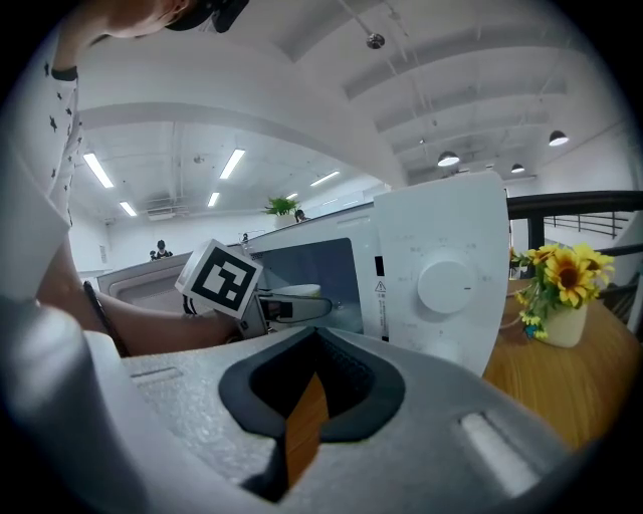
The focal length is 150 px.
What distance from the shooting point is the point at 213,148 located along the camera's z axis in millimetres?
2679

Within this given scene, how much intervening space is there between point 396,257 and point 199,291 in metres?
0.181

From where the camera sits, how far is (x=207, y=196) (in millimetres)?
4605

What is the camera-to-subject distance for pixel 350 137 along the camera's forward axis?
7.382ft

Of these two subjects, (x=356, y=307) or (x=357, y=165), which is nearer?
(x=356, y=307)

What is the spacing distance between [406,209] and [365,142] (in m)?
3.625

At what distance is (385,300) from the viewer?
163 millimetres

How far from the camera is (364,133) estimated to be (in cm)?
266.5

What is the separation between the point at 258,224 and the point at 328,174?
3.682 m

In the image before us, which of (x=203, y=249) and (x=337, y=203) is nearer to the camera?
(x=203, y=249)

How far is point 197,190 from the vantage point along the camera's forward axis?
4.085 metres

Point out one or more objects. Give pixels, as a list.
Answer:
- bowl [292, 292]

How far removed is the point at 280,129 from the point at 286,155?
2878 millimetres

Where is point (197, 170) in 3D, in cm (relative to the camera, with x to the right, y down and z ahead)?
(-334.2, -238.3, 319.1)

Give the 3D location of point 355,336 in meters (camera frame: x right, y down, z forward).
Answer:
(0.024, 0.053, 0.091)

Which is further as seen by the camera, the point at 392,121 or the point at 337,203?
the point at 337,203

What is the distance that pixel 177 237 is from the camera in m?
4.426

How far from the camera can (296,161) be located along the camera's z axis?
412.7cm
